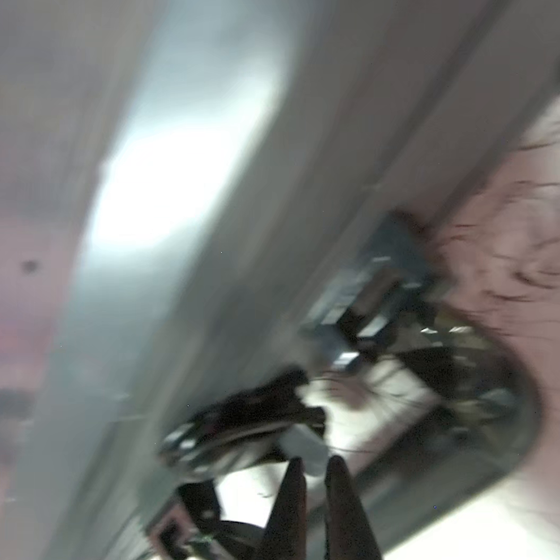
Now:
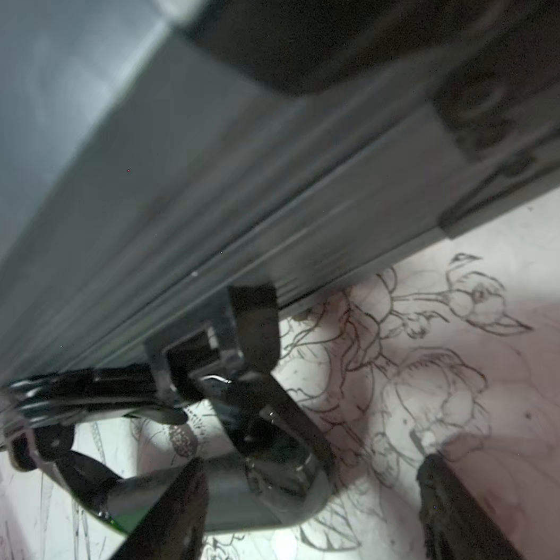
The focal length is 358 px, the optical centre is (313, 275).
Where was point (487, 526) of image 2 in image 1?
on the gripper
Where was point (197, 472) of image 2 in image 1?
on the gripper
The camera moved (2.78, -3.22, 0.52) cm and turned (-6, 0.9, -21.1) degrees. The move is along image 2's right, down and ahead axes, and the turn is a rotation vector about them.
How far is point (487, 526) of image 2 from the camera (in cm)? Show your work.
Match in image 1: it moves with the camera, so can't triangulate
Depth by eye: about 7.0 cm
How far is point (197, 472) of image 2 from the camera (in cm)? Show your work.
Match in image 1: it moves with the camera, so can't triangulate
Depth by eye: about 8.8 cm
